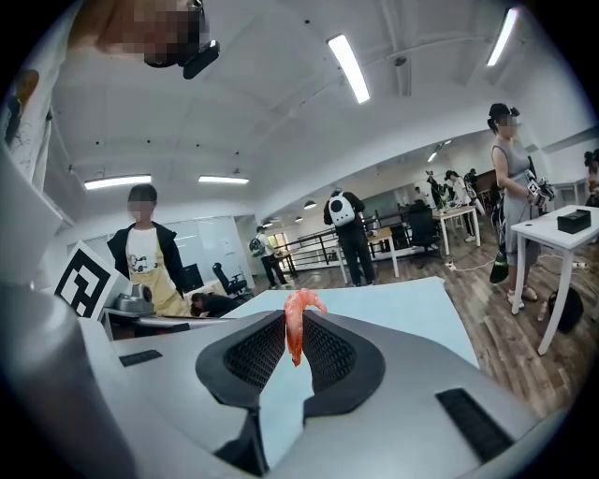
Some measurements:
Euclidean point [186, 178]–point [174, 224] (meters): 1.2
closest to lens, point [329, 111] or point [186, 178]: point [329, 111]
depth diff point [253, 194] - point [402, 294] (meters): 4.0
point [347, 242] distance to camera (meters): 2.0
